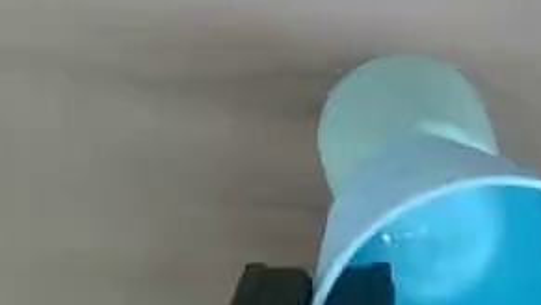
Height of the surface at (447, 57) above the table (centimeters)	0.0
